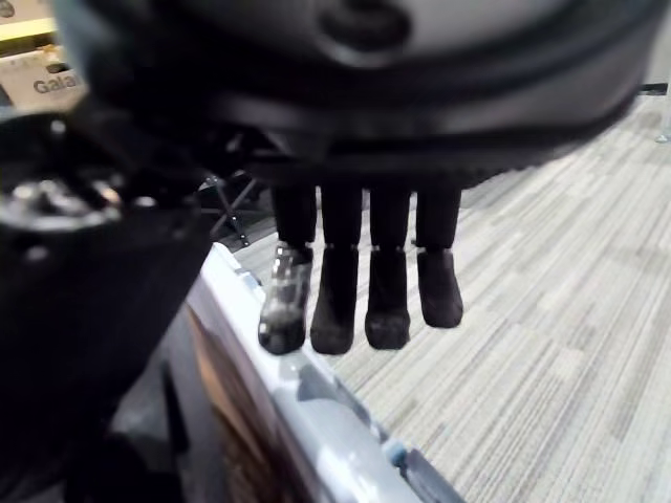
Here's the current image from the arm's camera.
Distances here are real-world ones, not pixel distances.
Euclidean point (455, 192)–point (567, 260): 963 mm
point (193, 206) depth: 68 mm
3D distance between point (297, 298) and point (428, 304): 45 mm
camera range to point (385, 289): 108 mm
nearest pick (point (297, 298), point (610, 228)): point (297, 298)
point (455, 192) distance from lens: 102 mm
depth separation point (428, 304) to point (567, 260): 759 mm
